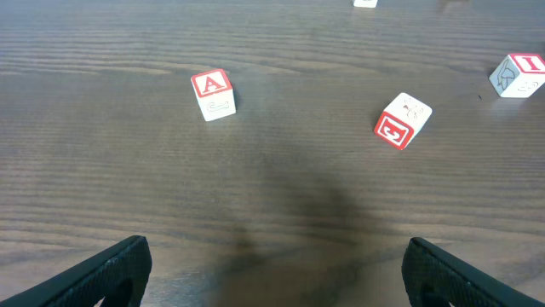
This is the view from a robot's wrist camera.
The horizontal and vertical correction to target the cube at <517, 78> is 0.229 m to the right and 0.023 m up.
Only counting the approach direction, the cube at <517, 78> is forward of the fingertip plane by 0.193 m.
